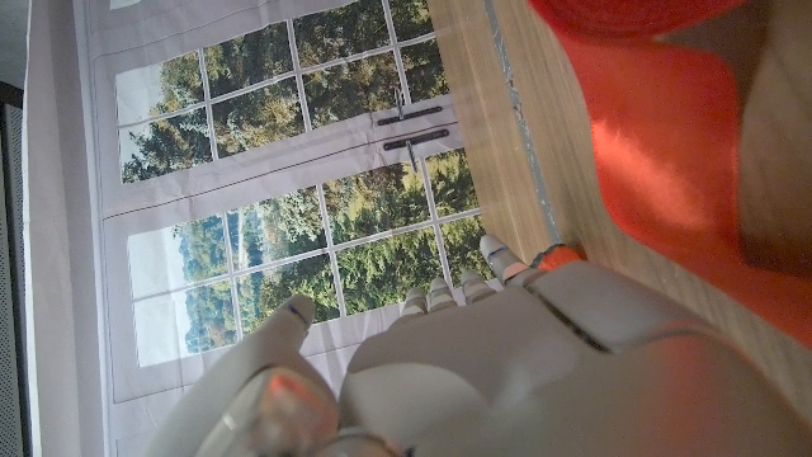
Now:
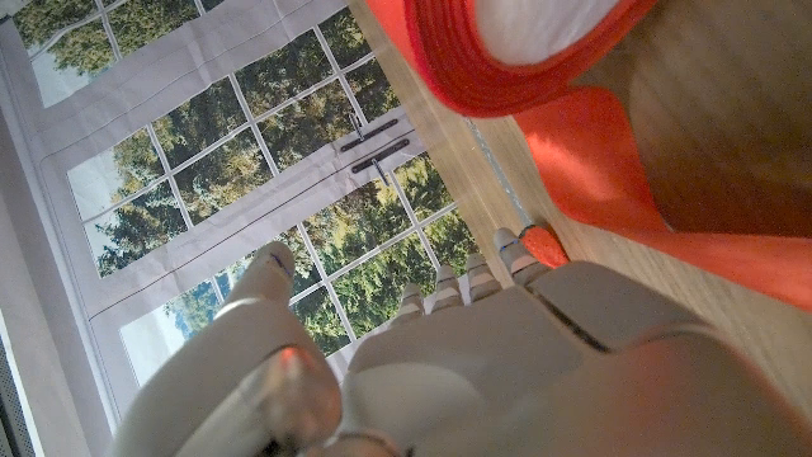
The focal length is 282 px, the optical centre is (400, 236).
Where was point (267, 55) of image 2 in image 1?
[328, 9]
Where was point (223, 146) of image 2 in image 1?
[265, 89]
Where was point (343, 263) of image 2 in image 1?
[352, 236]
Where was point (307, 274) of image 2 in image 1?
[314, 237]
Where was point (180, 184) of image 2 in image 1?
[216, 115]
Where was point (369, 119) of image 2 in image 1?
[414, 100]
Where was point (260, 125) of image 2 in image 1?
[305, 77]
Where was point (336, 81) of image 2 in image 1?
[390, 53]
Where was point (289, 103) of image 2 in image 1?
[339, 63]
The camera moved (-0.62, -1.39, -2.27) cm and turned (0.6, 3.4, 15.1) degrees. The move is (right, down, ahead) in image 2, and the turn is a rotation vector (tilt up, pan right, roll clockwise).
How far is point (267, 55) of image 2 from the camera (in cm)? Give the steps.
In image 1: (328, 9)
Lens distortion: small, but non-square pixels can throw off triangulation
Depth by eye ≈ 59.2 cm
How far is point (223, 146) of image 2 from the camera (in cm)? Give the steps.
In image 1: (265, 89)
Lens distortion: small, but non-square pixels can throw off triangulation
Depth by eye ≈ 57.4 cm
